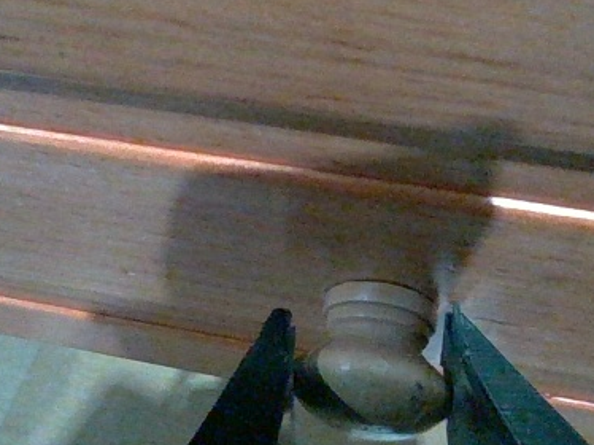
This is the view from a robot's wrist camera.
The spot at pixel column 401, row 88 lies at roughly 6 cm from the camera.
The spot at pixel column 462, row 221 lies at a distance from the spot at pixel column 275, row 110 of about 3 cm.
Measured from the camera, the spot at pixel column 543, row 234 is 8 cm away.
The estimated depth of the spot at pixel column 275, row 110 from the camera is 7 cm.
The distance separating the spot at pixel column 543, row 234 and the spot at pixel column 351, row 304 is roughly 3 cm.
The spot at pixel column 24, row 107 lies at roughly 8 cm from the camera.
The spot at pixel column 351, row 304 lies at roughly 9 cm from the camera.
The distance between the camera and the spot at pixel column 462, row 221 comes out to 8 cm.
